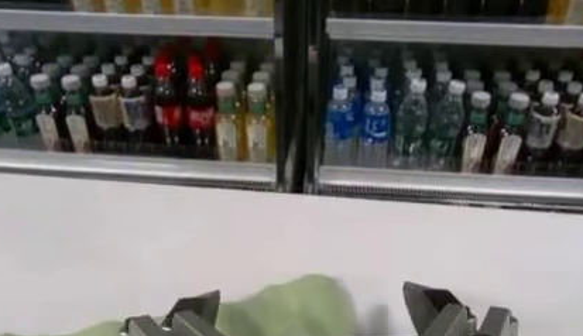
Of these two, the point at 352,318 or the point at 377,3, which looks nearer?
the point at 352,318

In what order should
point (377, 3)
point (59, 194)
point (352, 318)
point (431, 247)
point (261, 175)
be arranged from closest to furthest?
1. point (352, 318)
2. point (431, 247)
3. point (59, 194)
4. point (377, 3)
5. point (261, 175)

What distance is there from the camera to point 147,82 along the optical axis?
1092 millimetres

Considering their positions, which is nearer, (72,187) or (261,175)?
(72,187)

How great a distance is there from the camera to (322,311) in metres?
0.223

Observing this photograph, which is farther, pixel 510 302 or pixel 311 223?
pixel 311 223

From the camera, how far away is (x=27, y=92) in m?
1.111

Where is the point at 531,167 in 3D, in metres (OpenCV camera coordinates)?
(0.537, -0.001, 1.031)

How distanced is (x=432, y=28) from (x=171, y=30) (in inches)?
20.39

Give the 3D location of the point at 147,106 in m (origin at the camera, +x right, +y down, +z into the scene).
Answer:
(-0.327, -0.138, 1.083)

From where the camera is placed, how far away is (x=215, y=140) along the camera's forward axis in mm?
1113

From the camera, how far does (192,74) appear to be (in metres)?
1.046

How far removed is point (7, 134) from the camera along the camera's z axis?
1154 mm

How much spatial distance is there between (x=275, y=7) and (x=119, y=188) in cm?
64.7

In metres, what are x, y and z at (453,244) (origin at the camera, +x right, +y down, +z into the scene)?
(0.093, 0.044, 0.264)

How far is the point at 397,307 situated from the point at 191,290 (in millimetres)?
104

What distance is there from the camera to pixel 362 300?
0.753 ft

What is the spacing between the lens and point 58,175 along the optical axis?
112.3 centimetres

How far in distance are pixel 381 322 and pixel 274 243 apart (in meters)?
0.077

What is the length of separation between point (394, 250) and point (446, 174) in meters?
0.826

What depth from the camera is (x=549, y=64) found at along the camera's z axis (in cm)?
113.0

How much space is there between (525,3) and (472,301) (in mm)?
874

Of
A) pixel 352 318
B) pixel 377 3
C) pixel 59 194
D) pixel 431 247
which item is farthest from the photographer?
pixel 377 3
